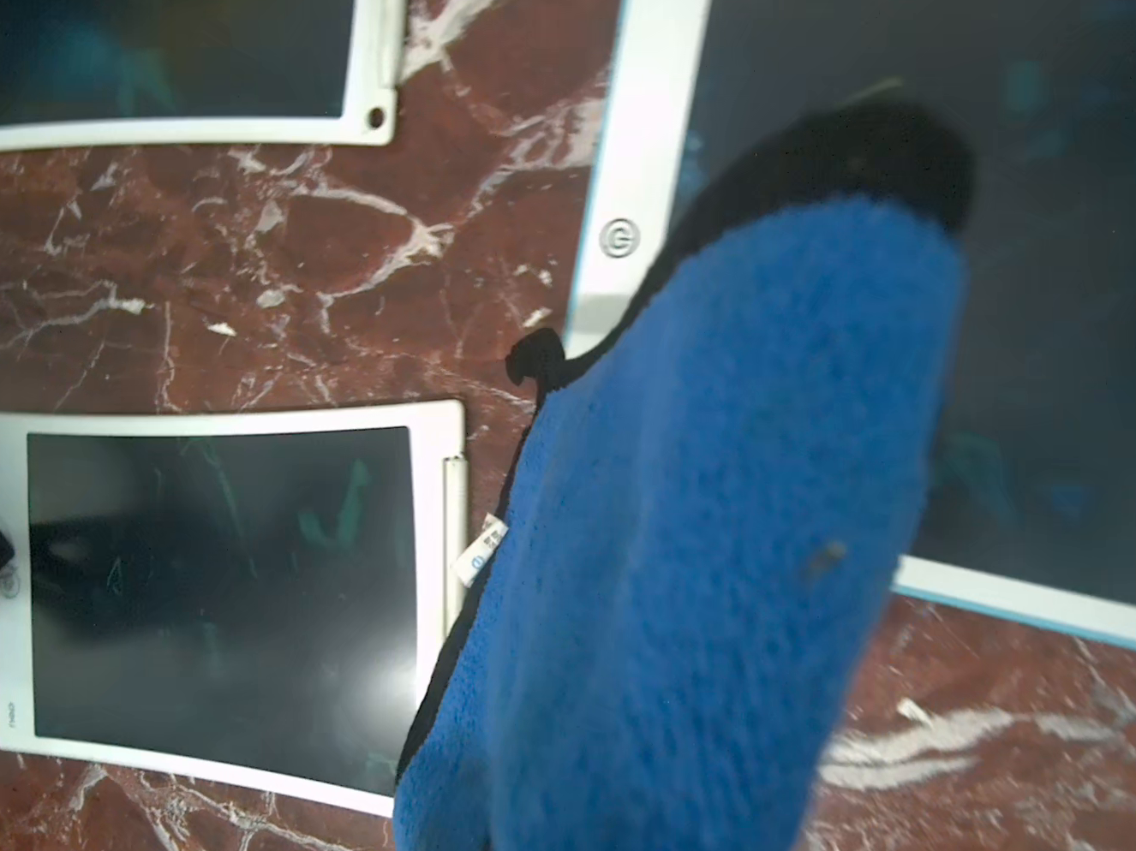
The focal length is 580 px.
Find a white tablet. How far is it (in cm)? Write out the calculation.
Pixel: (230, 594)
Edges: (225, 415), (234, 783)
Span in the image = √((234 - 225)² + (783 - 415)²) = 368 px
True span ≈ 15.3 cm
Distance from the camera = focal length × true span / span in the image = 580 × 15.3 / 368 = 24.1 cm
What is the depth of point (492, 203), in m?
0.221
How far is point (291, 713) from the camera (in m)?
0.247
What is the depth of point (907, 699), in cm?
19.0
